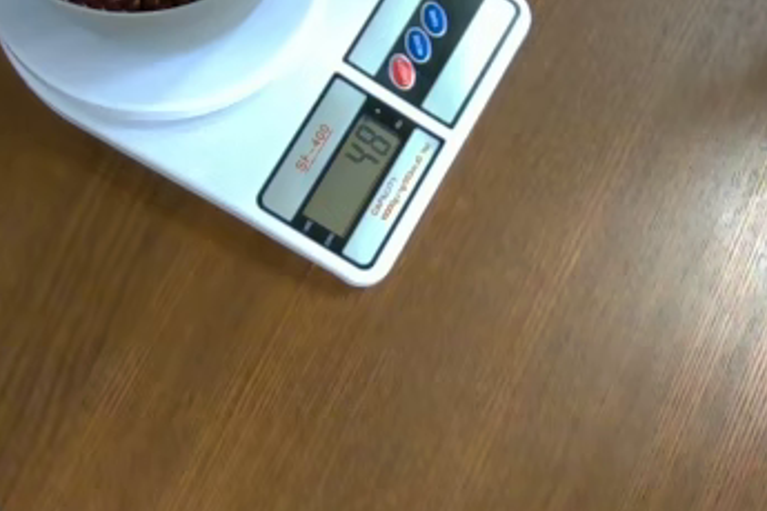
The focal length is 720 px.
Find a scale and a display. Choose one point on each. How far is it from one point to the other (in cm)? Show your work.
Scale: pixel (301, 112), depth: about 30.4 cm
Display: pixel (370, 149), depth: about 30.8 cm
Offset in the image plane: about 3.3 cm
Depth offset = 30.8 - 30.4 = 0.4 cm
Total distance = sqrt(offset in the image plane^2 + depth offset^2) = sqrt(3.3^2 + 0.4^2) = 3.3 cm
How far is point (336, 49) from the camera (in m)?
0.309
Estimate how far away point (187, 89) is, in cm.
28.6
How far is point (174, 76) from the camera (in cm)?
28.4
